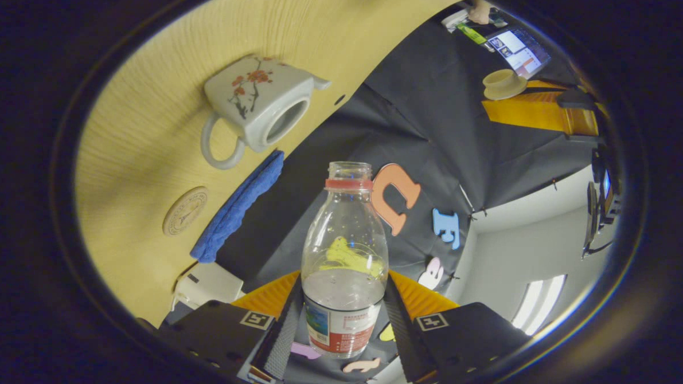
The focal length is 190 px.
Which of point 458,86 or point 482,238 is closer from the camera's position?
point 458,86

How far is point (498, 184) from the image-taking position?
3.355 feet

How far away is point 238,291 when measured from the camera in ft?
1.32

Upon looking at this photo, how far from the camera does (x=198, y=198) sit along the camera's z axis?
0.838 ft

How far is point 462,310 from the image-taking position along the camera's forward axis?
0.06 m

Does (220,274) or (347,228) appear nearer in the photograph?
(347,228)

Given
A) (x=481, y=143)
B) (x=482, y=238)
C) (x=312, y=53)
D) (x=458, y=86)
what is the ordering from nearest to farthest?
1. (x=312, y=53)
2. (x=458, y=86)
3. (x=481, y=143)
4. (x=482, y=238)

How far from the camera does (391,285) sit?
0.11 m

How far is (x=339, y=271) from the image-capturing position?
0.10 metres

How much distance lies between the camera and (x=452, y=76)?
1.875 ft

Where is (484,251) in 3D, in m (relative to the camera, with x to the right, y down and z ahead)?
(1.925, 0.928, 1.800)

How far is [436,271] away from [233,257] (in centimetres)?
108.3

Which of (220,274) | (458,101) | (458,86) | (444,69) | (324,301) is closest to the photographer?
(324,301)

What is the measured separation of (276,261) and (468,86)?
1.21m

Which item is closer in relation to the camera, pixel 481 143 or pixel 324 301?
pixel 324 301

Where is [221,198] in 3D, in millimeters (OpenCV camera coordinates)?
(-278, 16, 360)

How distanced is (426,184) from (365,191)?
101.4 centimetres

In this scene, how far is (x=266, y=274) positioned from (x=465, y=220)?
1.42 meters

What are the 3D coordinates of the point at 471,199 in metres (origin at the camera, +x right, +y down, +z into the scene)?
(1.061, 0.074, 1.243)

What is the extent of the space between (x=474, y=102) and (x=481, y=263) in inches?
88.84

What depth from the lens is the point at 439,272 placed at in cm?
94.6

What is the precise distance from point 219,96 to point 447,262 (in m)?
1.36

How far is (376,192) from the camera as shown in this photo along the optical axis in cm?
82.1
